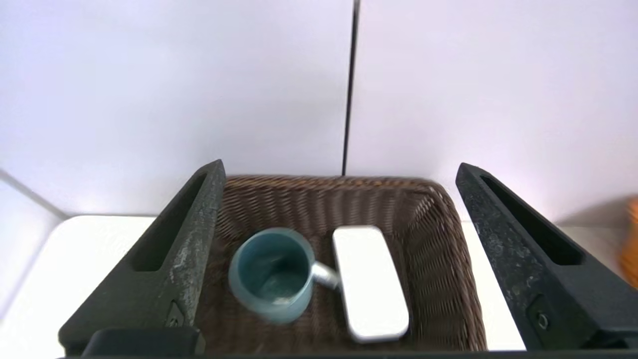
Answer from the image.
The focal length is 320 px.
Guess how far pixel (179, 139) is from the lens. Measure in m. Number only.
0.329
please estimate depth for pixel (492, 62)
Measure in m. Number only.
0.242
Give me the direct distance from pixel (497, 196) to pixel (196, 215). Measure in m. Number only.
0.093
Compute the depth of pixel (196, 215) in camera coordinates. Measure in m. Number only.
0.092
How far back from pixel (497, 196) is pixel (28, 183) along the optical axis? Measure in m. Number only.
0.300
